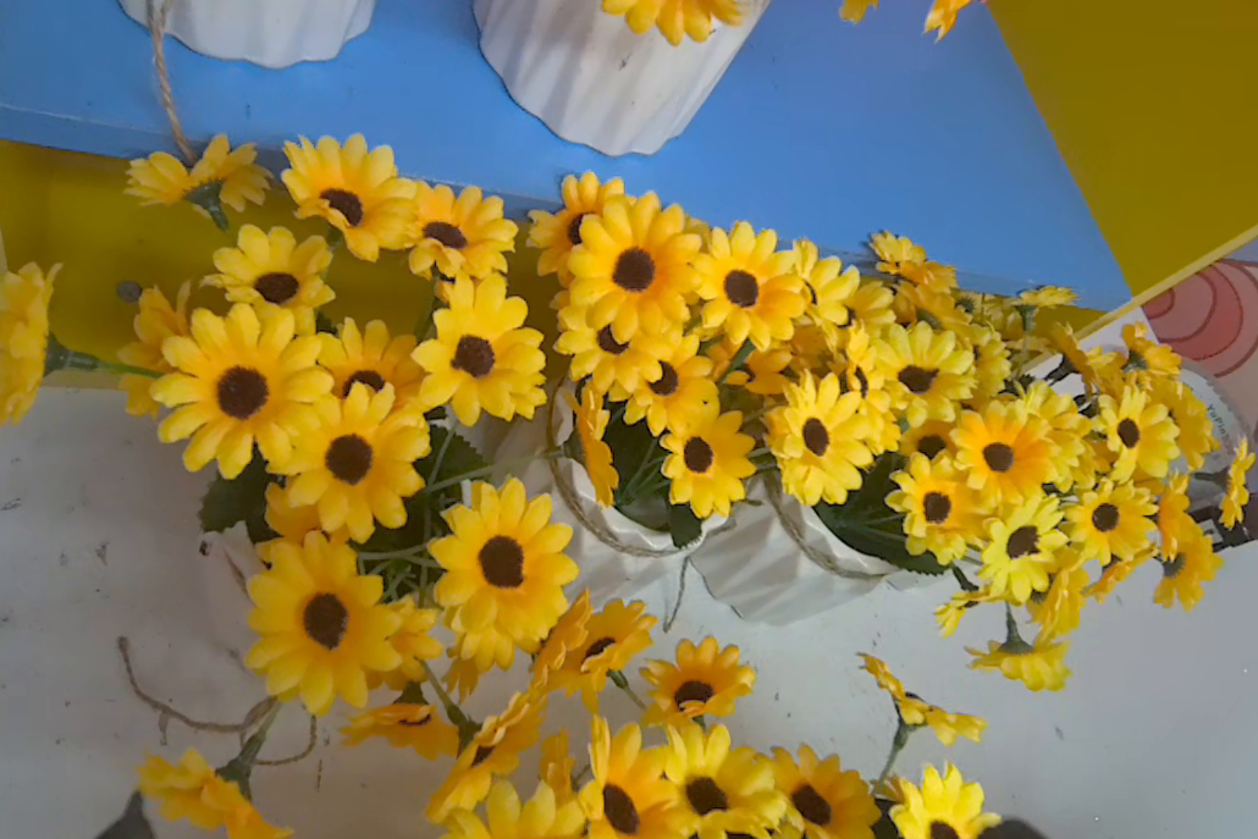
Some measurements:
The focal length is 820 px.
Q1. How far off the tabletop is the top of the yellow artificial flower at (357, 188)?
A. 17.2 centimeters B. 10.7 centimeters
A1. A. 17.2 centimeters

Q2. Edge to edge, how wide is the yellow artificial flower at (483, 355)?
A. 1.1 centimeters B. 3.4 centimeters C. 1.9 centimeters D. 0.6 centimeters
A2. B. 3.4 centimeters

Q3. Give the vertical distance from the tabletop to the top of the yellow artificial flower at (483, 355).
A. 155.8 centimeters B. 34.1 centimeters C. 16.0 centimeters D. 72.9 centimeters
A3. C. 16.0 centimeters

